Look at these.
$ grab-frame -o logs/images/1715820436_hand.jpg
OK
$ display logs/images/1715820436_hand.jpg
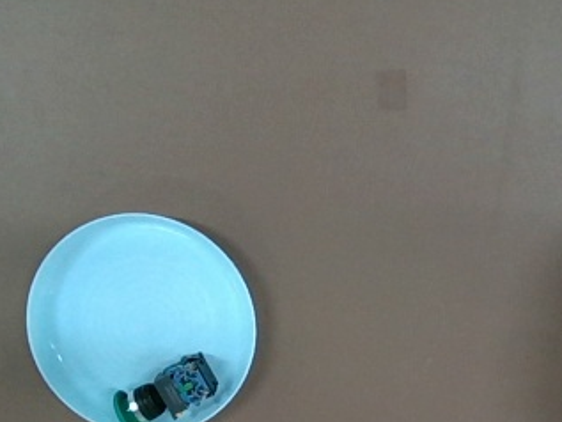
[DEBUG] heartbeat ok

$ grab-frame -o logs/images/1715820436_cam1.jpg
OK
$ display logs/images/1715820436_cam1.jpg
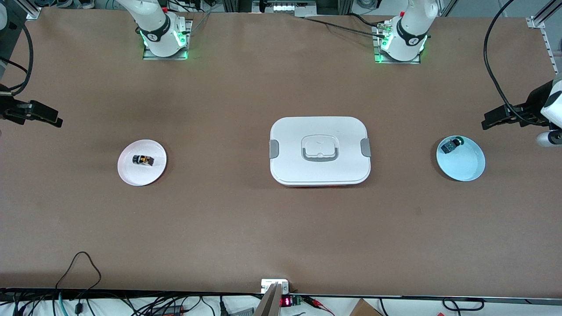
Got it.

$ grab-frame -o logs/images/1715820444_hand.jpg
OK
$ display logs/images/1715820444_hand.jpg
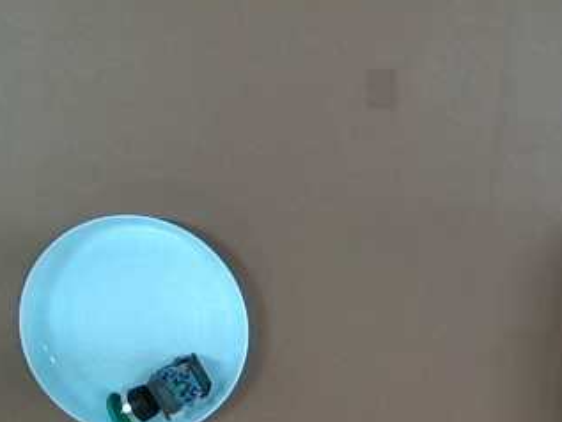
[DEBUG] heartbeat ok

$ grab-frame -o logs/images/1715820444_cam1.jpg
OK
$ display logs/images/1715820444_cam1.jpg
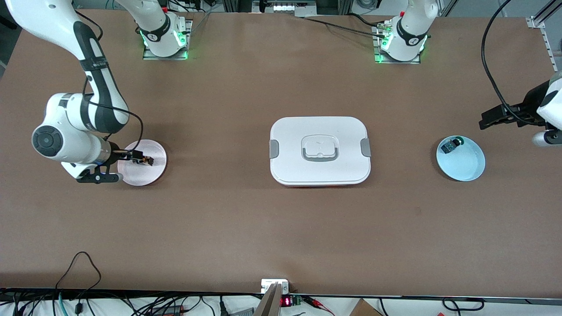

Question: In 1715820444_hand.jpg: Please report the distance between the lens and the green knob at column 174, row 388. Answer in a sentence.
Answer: Its depth is about 543mm.

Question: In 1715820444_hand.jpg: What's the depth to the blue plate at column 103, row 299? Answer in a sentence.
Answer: The blue plate at column 103, row 299 sits about 573mm away.

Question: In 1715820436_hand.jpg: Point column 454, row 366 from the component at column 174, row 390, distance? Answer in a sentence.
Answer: They're about 230mm apart.

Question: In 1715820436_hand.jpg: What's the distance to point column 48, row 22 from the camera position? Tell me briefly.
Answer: Looks like 562mm.

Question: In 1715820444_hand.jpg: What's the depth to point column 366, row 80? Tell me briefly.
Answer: Roughly 543mm.

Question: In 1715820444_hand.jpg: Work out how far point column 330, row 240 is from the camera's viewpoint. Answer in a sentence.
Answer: It's 554mm away.

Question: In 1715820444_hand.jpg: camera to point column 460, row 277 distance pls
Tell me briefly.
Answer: 547mm, roughly.

